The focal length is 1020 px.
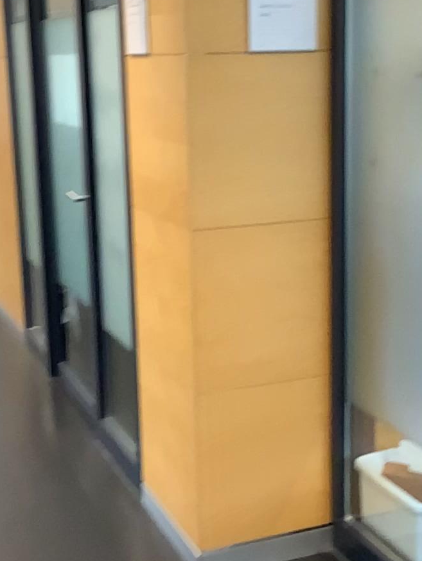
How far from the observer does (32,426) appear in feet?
14.7

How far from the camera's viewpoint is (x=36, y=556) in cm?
333

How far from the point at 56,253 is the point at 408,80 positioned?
233 cm

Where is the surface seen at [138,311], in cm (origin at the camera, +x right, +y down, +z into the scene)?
(-22, 9, 312)

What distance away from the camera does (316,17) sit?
2.95 metres

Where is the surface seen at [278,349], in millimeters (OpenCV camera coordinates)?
(204, 210, 3116)

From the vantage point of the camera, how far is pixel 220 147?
2919 mm

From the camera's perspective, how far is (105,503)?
12.2 ft

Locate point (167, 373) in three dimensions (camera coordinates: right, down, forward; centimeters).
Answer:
(-13, 28, 310)

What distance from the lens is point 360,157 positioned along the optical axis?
10.3 ft

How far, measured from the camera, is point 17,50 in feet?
15.7

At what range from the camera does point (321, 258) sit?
312 cm

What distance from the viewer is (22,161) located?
487cm

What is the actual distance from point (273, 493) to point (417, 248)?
1000 mm
